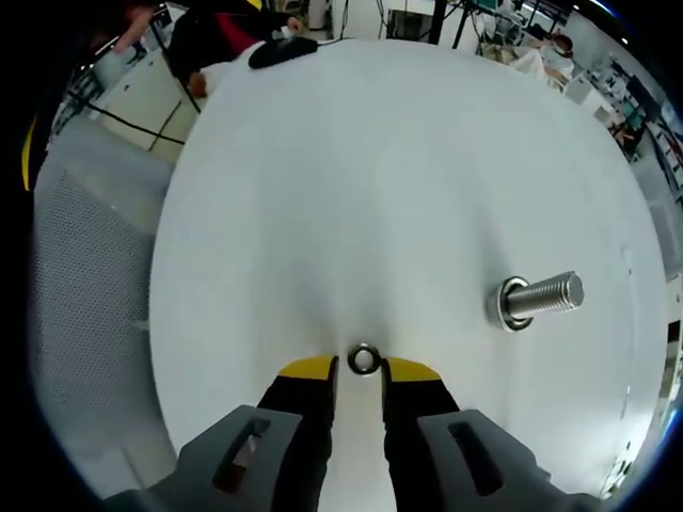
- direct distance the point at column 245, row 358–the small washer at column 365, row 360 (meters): 0.07
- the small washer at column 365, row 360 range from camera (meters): 0.12
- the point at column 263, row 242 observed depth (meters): 0.14
